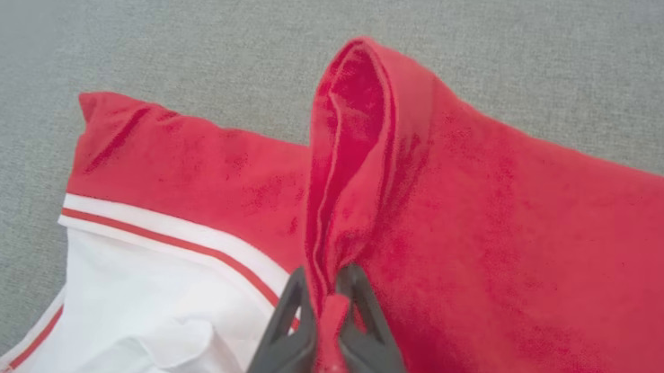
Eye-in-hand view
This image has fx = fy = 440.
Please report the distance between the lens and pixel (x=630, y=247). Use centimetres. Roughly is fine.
16 cm or so.
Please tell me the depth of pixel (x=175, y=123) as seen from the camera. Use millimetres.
230 mm.
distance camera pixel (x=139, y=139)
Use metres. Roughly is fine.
Close to 0.23 m.
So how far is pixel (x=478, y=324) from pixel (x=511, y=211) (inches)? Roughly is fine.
The distance is about 2 in.
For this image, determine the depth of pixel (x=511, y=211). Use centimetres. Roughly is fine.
Maybe 18 cm.
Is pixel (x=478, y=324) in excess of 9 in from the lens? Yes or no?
no
